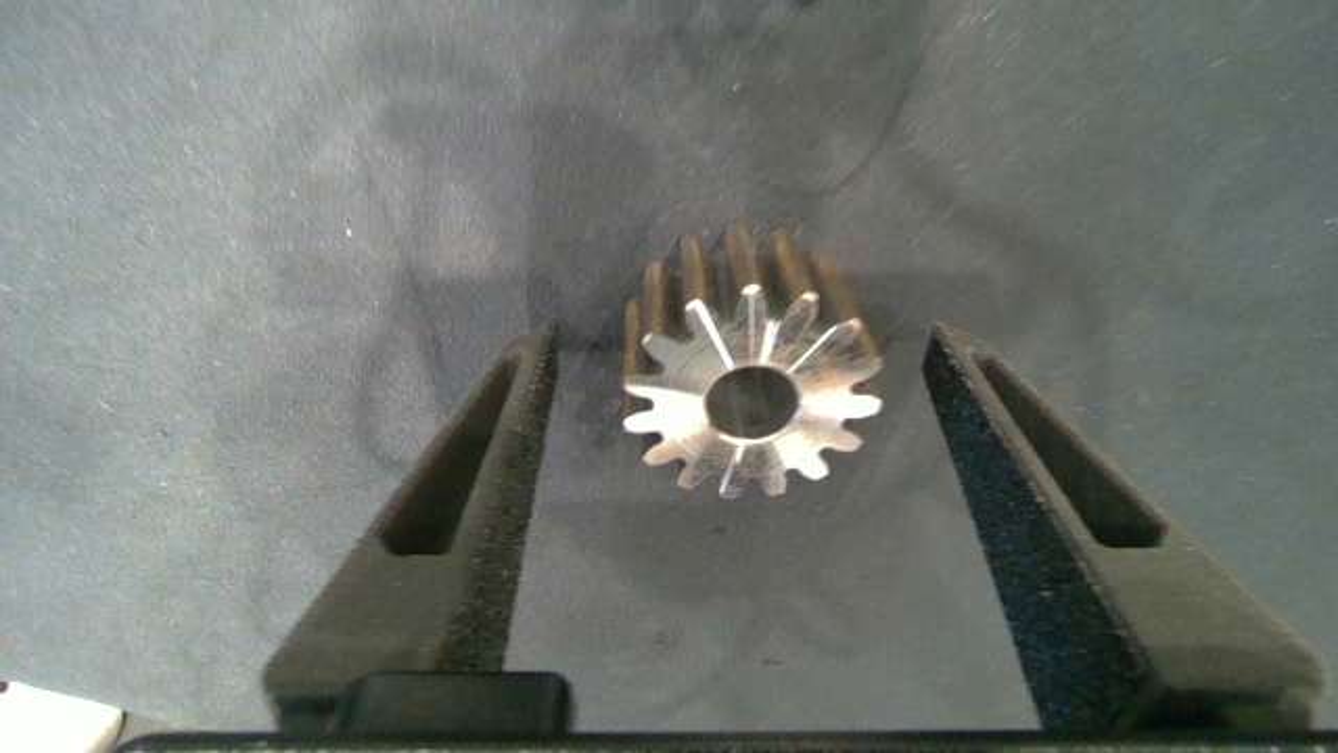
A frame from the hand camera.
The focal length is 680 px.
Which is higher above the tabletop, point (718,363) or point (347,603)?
Point (347,603).

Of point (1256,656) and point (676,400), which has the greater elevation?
Point (1256,656).

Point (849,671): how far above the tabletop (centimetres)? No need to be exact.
0 centimetres.

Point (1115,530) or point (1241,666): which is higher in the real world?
Point (1241,666).

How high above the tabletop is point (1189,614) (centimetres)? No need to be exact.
7 centimetres.

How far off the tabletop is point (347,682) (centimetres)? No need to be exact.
7 centimetres.

